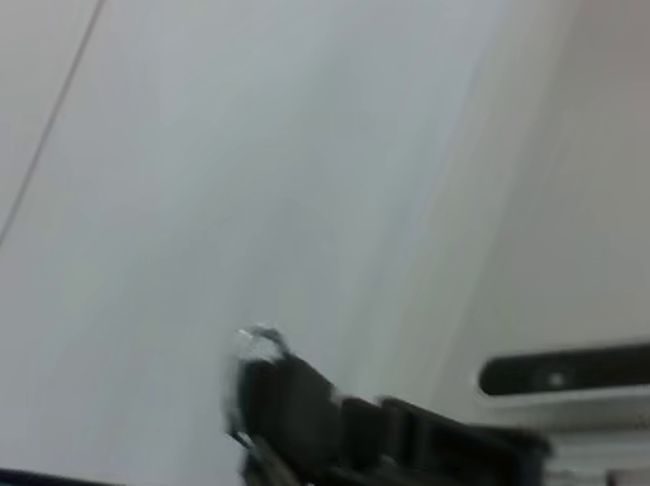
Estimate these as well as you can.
need distance the spot at pixel (359, 381) to the spot at pixel (517, 132)
Report lengths in feet. Reply in plain English.
The distance is about 1.5 ft.
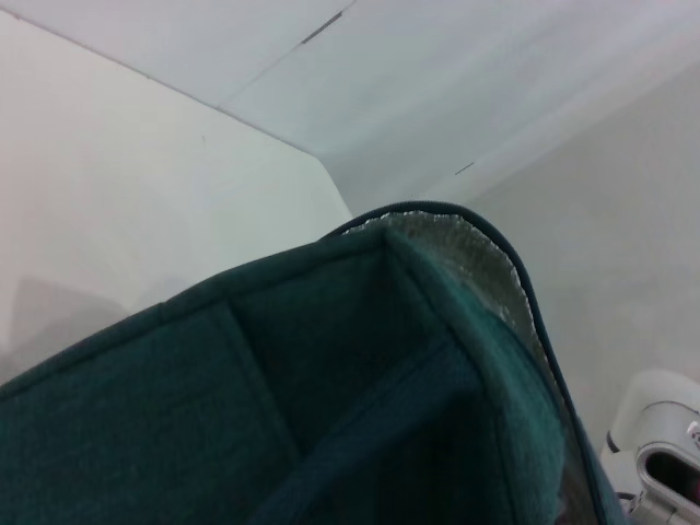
need distance the spot at pixel (493, 199) to the spot at pixel (49, 106)
Report lengths in feet. Reply in plain English.
The distance is about 4.1 ft.
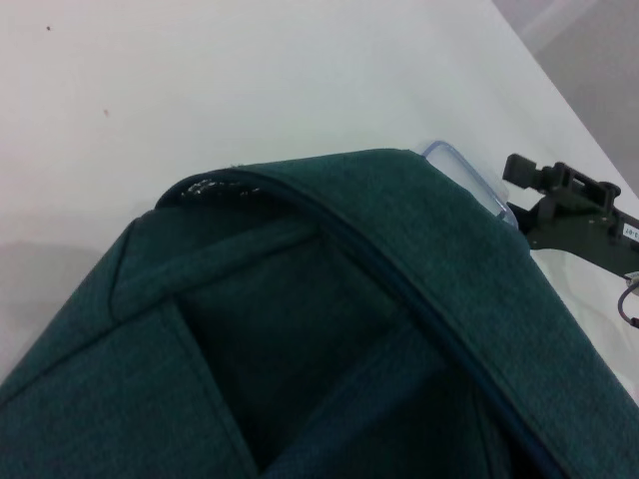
need distance the spot at pixel (279, 144) to the spot at pixel (61, 179)
Report lengths in feet. Reply in plain English.
The distance is about 0.5 ft.
